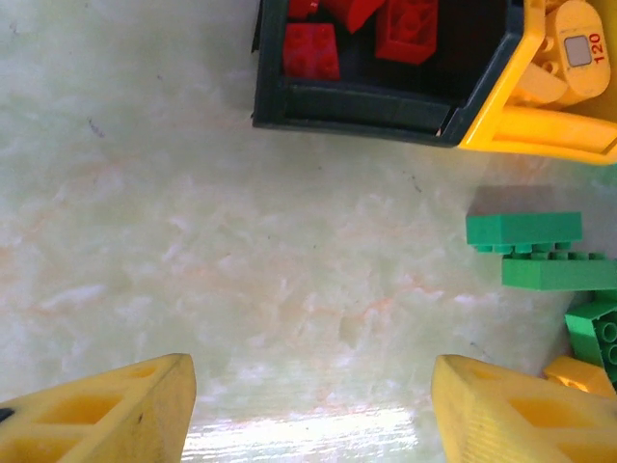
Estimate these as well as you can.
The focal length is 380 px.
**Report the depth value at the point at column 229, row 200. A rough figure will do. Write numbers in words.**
two hundred eighteen millimetres

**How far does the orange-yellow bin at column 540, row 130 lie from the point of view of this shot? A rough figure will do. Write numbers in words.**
two hundred twenty-three millimetres

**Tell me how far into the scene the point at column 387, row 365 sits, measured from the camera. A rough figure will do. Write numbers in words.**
two hundred thirty-eight millimetres

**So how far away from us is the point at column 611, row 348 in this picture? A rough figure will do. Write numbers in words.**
two hundred fifty-four millimetres

